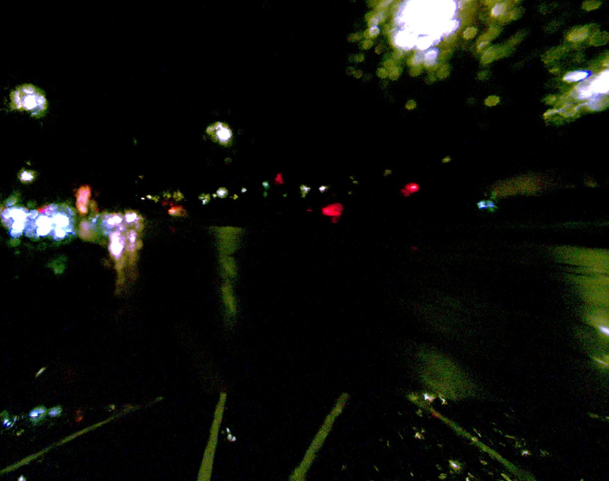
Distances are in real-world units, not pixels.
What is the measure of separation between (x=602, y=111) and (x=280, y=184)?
6993 cm

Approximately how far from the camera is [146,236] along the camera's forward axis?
17.9 metres

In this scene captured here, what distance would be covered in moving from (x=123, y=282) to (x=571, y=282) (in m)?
9.01

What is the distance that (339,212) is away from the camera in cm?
2642

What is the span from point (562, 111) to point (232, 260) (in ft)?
268

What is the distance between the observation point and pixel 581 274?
344 inches

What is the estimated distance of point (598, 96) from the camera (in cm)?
6697

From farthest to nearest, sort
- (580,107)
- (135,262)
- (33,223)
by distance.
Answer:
1. (580,107)
2. (33,223)
3. (135,262)

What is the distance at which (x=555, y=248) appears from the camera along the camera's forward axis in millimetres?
12328

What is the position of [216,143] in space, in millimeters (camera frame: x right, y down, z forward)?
(-10942, -11881, 42506)

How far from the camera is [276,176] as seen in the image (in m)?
21.7

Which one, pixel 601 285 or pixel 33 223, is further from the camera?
pixel 33 223

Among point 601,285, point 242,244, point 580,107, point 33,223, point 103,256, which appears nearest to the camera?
point 601,285

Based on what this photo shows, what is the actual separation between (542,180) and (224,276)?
89.2 metres

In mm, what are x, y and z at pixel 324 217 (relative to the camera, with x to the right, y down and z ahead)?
(1148, -1704, 26959)

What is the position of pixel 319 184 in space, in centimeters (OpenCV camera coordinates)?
(70, -365, 2422)

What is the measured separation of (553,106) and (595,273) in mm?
75819

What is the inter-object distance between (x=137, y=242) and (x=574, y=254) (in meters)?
15.3

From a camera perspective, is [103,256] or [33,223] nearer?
[103,256]

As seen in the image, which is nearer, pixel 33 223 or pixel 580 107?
pixel 33 223

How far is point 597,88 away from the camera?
2694 inches

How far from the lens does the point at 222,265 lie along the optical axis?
986cm

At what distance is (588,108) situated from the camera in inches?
2627
